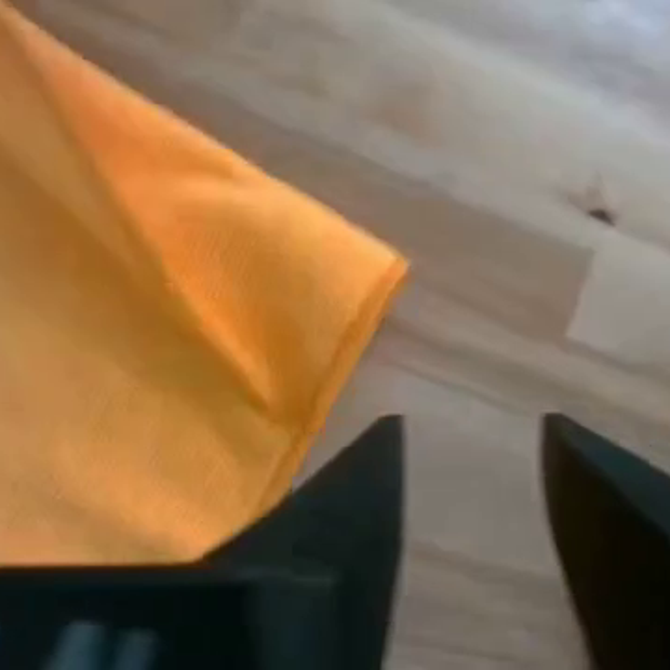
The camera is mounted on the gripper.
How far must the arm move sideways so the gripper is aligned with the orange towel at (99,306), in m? About 0.113 meters left.
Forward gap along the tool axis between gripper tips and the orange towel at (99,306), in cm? Close to 8.5 centimeters.
